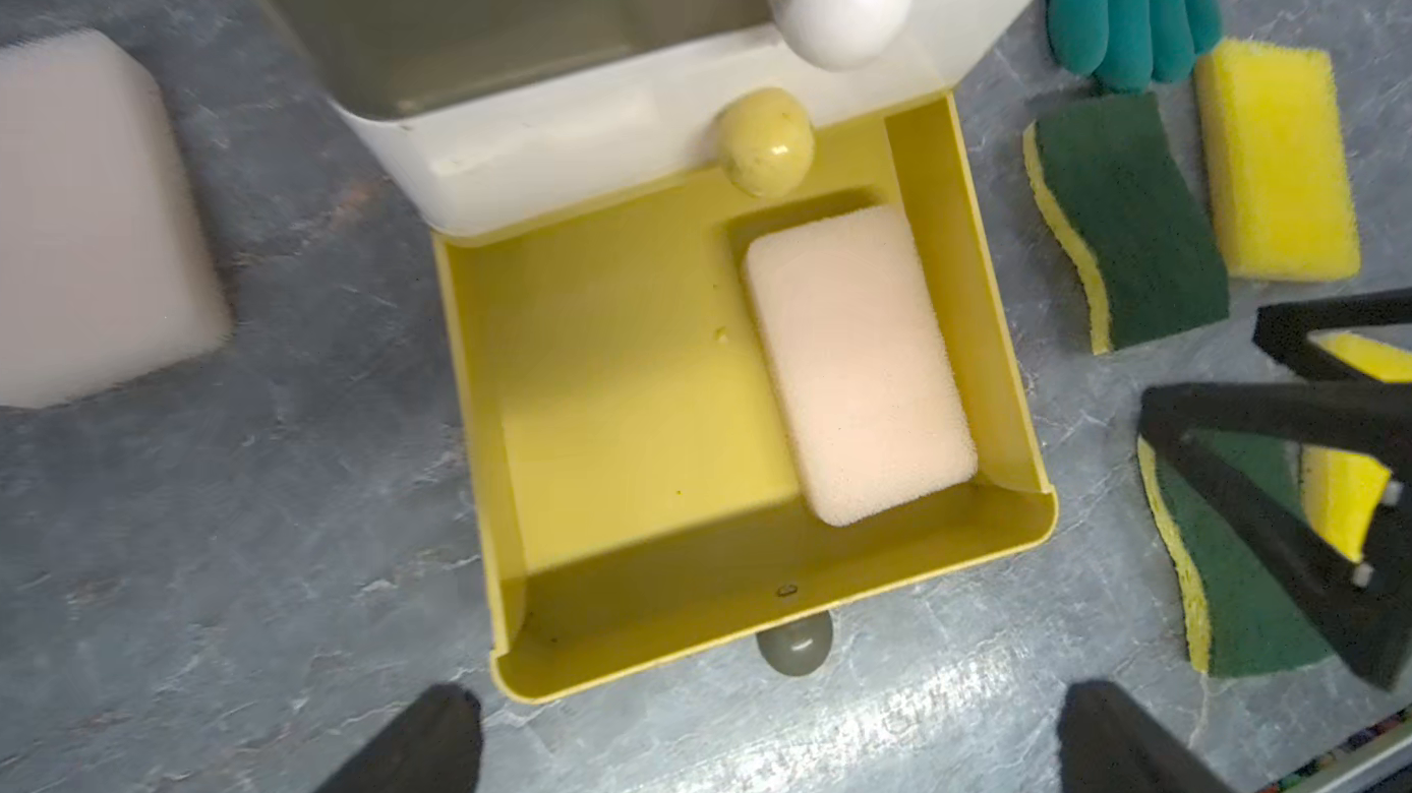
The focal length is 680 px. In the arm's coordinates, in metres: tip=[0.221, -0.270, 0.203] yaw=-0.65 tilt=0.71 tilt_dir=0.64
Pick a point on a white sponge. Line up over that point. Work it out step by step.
White sponge: pixel (27, 139)
Going straight down, the gripper lands at: (649, 565)
Gap right in the image ≈ -0.215 m
Gap up in the image ≈ 0.138 m
Image right, in the arm's axes = (cos(yaw), sin(yaw)) = (cos(-0.65), sin(-0.65)) = (0.796, -0.605)
Image up, in the arm's axes = (-sin(yaw), cos(yaw)) = (0.605, 0.796)
Move = gap right * image right + gap up * image up = -0.215 * (0.796, -0.605) + 0.138 * (0.605, 0.796) = (-0.088, 0.240) m
New position = tip + move = (0.221, -0.270) + (-0.088, 0.240) = (0.133, -0.030) m
Distance to move = sqrt((-0.088)^2 + 0.240^2) = 0.256 m
Lined up to begin with (within 0.02 m)? 0.256 >= 0.02, so no
